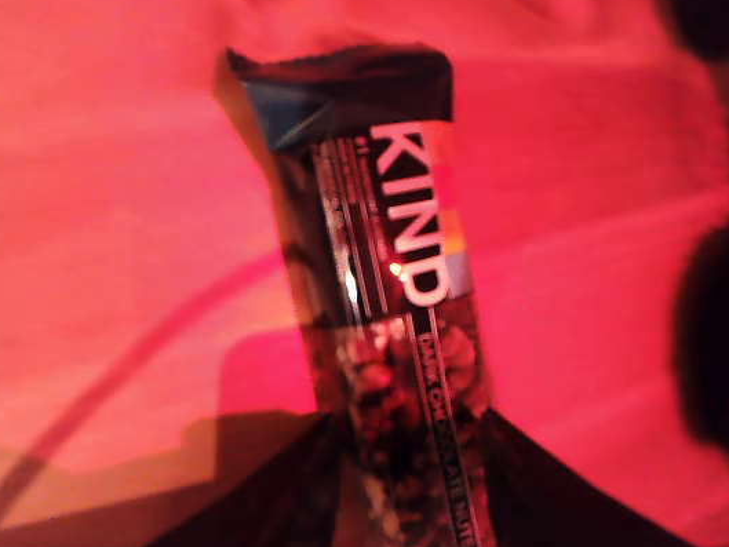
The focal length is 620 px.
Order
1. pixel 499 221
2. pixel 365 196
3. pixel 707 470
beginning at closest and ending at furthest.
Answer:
pixel 365 196
pixel 499 221
pixel 707 470

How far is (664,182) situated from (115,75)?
0.14 m

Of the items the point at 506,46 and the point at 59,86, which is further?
the point at 506,46

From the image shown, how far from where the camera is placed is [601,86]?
0.17 metres

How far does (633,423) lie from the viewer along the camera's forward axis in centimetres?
17.0

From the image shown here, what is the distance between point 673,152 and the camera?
179 mm

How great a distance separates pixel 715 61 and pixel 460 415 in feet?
0.46

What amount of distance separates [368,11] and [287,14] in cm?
1.9

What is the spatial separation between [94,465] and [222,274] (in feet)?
0.15

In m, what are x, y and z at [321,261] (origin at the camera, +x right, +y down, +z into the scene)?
(-0.008, -0.002, 0.124)

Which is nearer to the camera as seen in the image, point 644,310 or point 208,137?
point 208,137

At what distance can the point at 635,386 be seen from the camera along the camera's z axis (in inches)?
6.74

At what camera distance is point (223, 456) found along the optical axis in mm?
131

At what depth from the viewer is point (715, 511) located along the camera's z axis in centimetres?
18.1

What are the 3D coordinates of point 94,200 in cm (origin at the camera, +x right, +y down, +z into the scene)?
(-5.2, -1.4, 12.5)

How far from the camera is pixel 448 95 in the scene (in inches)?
5.20

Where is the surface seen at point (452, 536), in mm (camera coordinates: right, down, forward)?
(18, 52, 121)

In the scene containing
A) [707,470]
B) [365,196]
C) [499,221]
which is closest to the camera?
[365,196]

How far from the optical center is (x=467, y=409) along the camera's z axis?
12.5 cm

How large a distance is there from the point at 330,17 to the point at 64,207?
70 mm

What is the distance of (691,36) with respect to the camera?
18.3 cm

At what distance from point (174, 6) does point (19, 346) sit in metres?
0.07

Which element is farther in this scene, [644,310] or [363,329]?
[644,310]
